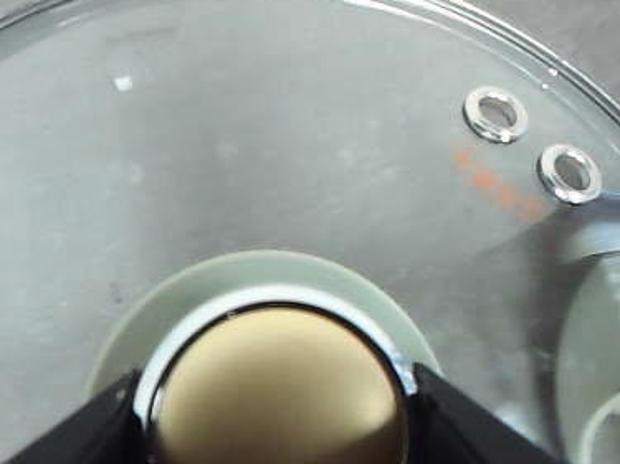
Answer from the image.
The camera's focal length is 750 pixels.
(1) Which object lies further away from the lens, the spot at pixel <119, 33> or the spot at pixel <195, 296>?
Solution: Probably the spot at pixel <119, 33>.
(2) Determine whether the spot at pixel <339, 83> is positioned at a distance of less than 30 centimetres from the camera.
Solution: no
(3) Check whether the distance from the camera to the spot at pixel <362, 195> is below 38 centimetres.
Solution: no
(4) Find the distance between the spot at pixel <276, 293> and the camera. Roughly is fine.
Solution: Looks like 11 centimetres.
(5) Please tell me the depth of the spot at pixel <267, 174> as seen from the camera. Roughly is fine.
Solution: It's about 52 centimetres away.
(6) Is it more than 8 centimetres from the camera to the spot at pixel <333, 278>?
Solution: yes
(7) If I drew a straight line from the spot at pixel <267, 174> to the spot at pixel <339, 83>, how long would it be? Roughly is fine.
Solution: I get 8 centimetres.
